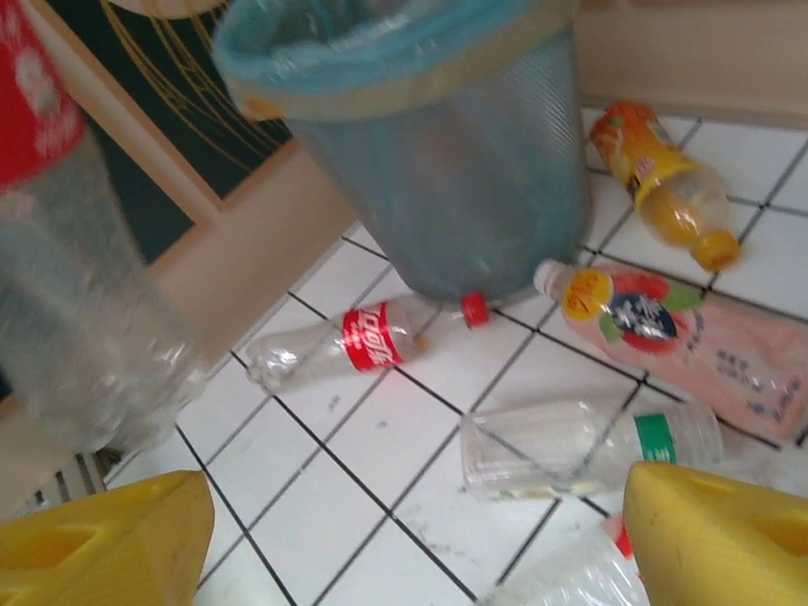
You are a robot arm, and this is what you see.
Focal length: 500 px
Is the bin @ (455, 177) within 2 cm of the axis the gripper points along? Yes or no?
no
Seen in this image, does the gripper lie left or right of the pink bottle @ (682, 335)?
left
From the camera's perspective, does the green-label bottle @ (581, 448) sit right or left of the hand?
right
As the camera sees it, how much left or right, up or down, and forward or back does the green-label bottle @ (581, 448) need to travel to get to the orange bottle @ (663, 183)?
right 8.8 cm, up 20.9 cm and forward 5.0 cm
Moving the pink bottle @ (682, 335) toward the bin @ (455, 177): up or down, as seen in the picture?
up
